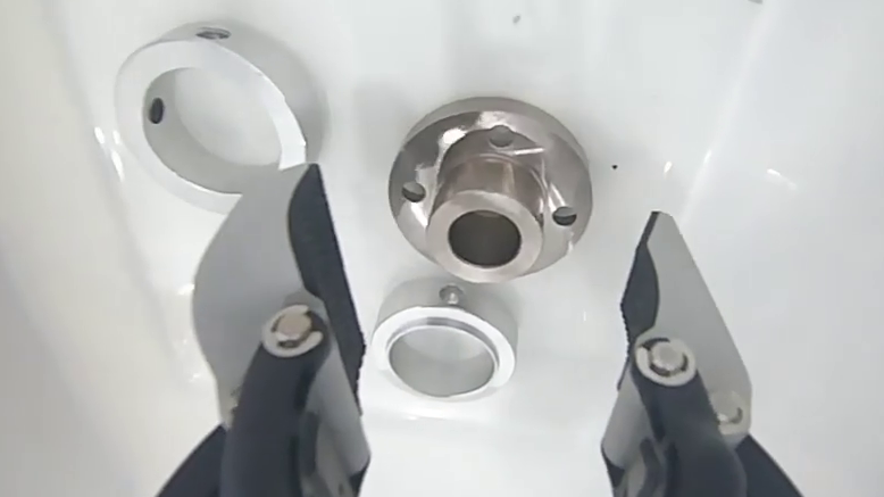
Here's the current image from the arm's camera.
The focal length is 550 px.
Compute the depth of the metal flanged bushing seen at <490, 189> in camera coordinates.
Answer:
approximately 5.1 in
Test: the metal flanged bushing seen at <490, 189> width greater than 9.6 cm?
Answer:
no
